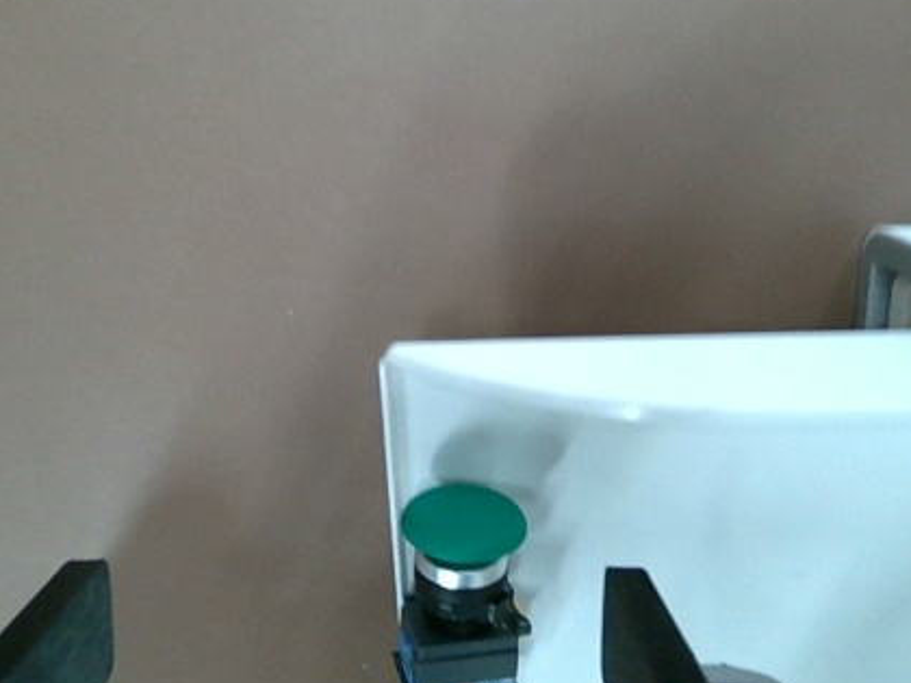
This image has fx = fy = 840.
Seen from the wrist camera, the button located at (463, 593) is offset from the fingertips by 0.025 m right.
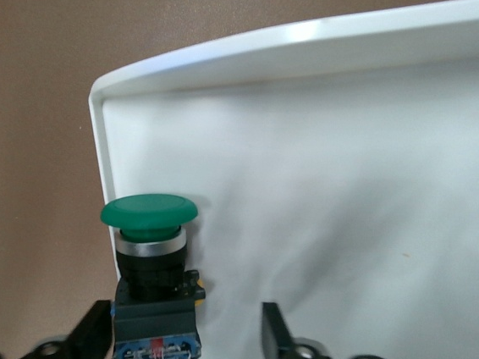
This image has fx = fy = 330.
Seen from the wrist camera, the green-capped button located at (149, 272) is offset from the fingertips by 0.014 m left.
